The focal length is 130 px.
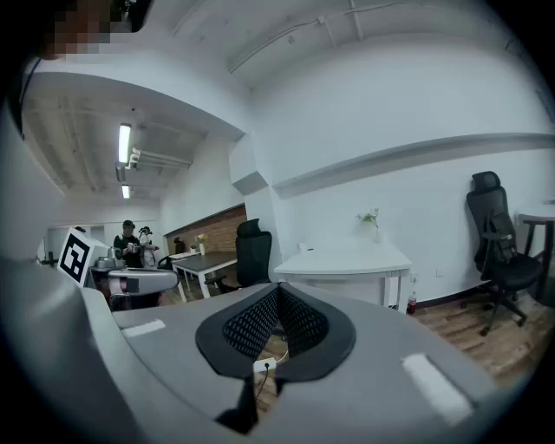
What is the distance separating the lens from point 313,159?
1106mm

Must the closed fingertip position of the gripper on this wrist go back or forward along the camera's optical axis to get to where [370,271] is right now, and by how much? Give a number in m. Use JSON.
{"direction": "forward", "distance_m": 0.446}

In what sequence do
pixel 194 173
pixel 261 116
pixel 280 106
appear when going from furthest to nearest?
1. pixel 194 173
2. pixel 261 116
3. pixel 280 106

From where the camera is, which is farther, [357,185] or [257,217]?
[257,217]

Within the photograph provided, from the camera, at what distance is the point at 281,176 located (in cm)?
129.2

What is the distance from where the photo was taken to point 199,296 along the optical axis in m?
1.965

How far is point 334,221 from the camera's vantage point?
1.194 metres

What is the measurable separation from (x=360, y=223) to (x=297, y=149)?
915 mm

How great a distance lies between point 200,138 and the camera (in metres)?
2.237

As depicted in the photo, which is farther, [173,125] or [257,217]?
[173,125]

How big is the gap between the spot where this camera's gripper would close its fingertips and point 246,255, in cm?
128.9

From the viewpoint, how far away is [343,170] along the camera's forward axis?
3.654 ft

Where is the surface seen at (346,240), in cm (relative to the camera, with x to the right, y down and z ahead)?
(63.0, 19.5, 113.9)

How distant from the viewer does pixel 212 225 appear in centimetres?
232.3

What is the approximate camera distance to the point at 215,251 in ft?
7.574

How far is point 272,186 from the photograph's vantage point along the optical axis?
1365mm

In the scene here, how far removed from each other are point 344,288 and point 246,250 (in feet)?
3.524

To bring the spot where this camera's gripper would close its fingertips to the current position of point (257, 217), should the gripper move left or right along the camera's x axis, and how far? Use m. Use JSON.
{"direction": "left", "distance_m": 0.227}

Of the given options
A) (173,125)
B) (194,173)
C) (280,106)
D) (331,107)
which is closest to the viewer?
(331,107)

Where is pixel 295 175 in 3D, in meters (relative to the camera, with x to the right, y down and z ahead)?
(0.155, -0.422, 1.210)

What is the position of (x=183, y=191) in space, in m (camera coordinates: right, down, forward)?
(-2.384, -0.714, 2.814)

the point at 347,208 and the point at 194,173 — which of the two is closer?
the point at 347,208

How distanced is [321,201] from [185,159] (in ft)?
10.411

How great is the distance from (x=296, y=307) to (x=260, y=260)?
1.193 meters

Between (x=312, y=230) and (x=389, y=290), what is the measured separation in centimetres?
95.3

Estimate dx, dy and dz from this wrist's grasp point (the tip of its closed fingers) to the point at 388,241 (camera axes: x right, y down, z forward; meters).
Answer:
(0.916, 0.128, 0.795)

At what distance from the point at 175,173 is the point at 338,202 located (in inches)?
170.81
